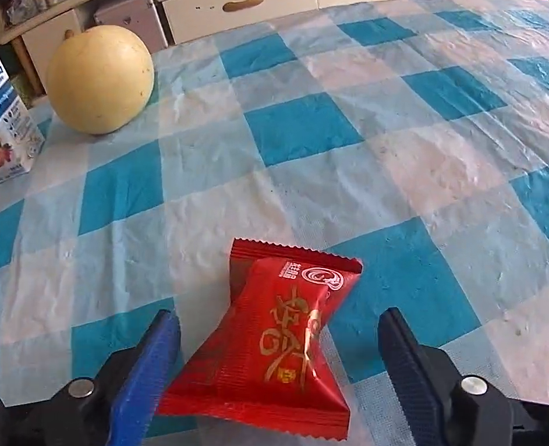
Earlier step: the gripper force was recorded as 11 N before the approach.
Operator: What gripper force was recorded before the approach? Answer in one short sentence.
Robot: The recorded gripper force was 11 N.
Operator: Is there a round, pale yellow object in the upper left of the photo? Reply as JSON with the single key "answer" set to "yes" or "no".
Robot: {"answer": "yes"}
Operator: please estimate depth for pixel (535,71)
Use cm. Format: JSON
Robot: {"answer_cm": 21.6}
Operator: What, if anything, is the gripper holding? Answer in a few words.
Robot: Nothing, its jaws are open
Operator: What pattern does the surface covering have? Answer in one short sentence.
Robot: It has a checked pattern of blue and white.
